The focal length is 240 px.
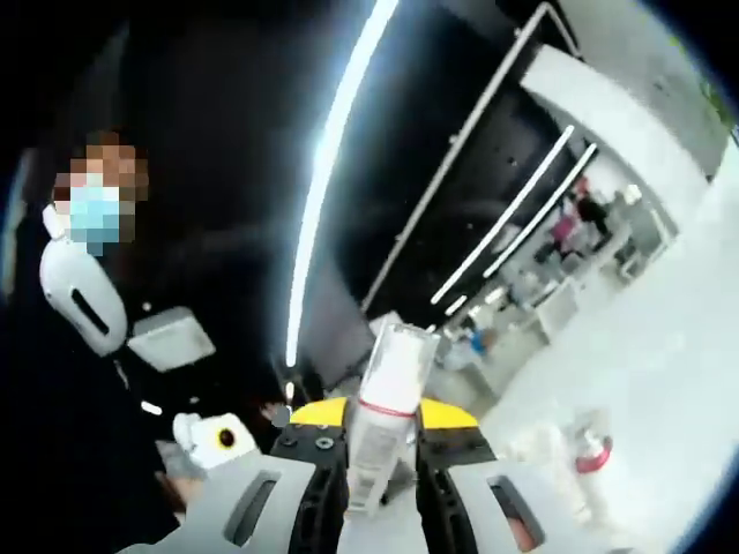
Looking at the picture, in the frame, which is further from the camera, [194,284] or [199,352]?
[199,352]

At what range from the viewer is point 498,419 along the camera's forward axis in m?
0.684

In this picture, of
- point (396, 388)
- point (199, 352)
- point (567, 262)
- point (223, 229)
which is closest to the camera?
point (396, 388)

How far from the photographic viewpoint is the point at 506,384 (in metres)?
2.617

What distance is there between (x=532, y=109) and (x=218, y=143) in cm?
392.2

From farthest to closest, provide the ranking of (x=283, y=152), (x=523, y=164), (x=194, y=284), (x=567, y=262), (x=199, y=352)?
1. (x=523, y=164)
2. (x=567, y=262)
3. (x=199, y=352)
4. (x=194, y=284)
5. (x=283, y=152)

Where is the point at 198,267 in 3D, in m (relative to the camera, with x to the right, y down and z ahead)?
(-1.866, -0.217, 1.922)

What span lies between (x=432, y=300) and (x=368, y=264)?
87.17 inches

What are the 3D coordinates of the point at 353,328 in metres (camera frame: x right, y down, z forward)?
(-0.099, 0.128, 0.779)

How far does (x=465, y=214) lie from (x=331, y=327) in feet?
11.130

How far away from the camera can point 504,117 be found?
2.370 meters

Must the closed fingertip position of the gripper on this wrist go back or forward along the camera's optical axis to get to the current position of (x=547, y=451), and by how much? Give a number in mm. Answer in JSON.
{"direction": "forward", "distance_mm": 37}

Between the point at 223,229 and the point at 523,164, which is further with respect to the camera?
the point at 523,164

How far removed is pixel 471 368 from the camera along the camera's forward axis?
10.839 feet

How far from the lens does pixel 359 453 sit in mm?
96

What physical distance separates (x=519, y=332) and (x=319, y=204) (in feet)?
8.037

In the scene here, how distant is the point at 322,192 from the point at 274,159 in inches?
20.60

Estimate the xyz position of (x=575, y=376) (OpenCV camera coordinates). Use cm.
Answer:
(54.3, 25.1, 50.8)

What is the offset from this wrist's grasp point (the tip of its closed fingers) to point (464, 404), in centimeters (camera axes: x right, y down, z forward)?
(122.4, 173.5, 322.1)

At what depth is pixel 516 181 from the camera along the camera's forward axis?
355.3cm

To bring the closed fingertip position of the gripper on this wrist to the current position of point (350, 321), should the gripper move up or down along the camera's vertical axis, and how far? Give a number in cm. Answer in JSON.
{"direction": "down", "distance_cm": 5.2}

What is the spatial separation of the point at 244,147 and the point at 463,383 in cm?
394.6

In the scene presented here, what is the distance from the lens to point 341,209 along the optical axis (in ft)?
8.553

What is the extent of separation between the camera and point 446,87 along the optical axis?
1834 millimetres

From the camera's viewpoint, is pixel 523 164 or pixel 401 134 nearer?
pixel 401 134

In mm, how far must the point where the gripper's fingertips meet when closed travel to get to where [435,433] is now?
49

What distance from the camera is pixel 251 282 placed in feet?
8.087
